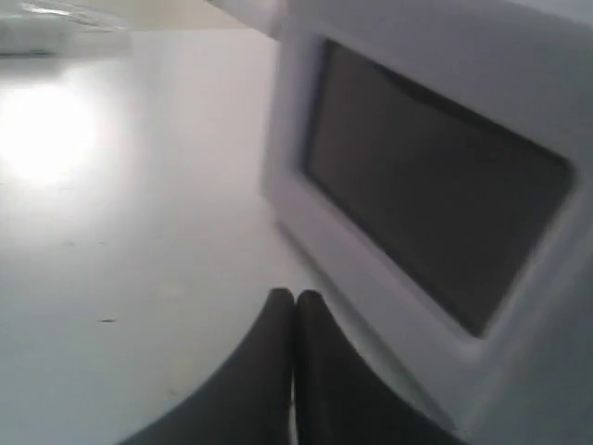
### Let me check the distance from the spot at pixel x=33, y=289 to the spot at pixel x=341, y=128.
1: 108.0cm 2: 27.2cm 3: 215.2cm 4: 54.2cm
2

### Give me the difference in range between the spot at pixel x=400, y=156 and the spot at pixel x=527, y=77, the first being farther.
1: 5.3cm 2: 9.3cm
2

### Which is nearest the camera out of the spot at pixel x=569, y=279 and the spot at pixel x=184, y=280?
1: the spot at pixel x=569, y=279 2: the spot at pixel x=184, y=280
1

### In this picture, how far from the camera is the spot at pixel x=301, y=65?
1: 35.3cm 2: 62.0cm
1

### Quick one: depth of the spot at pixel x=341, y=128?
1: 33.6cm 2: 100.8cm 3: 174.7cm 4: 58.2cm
1

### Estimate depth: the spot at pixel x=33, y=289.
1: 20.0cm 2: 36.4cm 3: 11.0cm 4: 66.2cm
2

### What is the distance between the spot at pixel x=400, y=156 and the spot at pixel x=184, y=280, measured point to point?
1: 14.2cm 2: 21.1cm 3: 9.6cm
2

